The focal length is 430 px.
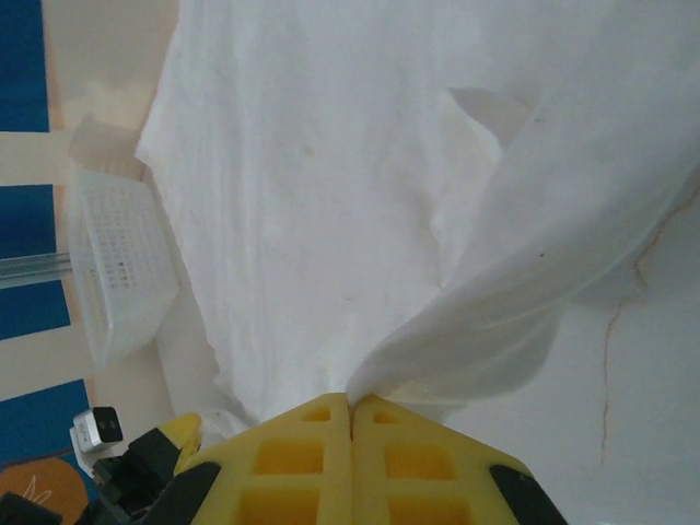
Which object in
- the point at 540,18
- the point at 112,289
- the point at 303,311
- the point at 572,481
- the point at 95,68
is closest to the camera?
the point at 540,18

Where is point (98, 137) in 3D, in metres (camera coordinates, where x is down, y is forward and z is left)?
(-0.174, 0.592, 0.346)

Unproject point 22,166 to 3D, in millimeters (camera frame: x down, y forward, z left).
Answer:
(-133, 589, 450)

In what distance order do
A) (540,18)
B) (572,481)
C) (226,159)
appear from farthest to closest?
1. (226,159)
2. (572,481)
3. (540,18)

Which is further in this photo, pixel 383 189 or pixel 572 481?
pixel 383 189

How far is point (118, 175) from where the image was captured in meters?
0.68

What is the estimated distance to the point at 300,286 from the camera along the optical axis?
352 millimetres

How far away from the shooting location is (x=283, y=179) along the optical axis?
346 millimetres

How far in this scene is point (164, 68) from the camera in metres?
0.52

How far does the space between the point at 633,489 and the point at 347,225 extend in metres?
0.20

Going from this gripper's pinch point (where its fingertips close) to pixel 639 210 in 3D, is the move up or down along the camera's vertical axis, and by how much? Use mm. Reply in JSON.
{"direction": "up", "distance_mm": 51}

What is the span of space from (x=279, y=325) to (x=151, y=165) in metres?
0.41

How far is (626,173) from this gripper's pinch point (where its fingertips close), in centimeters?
12.2

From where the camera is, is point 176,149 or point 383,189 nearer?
point 383,189

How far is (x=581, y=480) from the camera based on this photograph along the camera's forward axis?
0.609ft

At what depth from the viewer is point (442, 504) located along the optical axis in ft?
0.20

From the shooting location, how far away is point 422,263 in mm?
239

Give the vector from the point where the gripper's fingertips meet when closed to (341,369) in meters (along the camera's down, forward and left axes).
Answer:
(0.046, 0.227, 0.006)

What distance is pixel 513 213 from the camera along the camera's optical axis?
0.577 feet

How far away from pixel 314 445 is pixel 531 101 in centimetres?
16.4

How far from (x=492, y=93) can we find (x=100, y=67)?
0.48 metres

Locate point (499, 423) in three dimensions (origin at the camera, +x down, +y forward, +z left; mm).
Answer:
(81, 216, -76)

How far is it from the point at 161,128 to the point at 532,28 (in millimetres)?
540

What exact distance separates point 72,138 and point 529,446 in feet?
2.11

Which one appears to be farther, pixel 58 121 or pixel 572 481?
pixel 58 121

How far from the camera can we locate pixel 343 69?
26.6cm

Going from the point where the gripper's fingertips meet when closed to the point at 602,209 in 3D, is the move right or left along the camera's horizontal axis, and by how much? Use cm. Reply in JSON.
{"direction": "right", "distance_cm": 8.6}
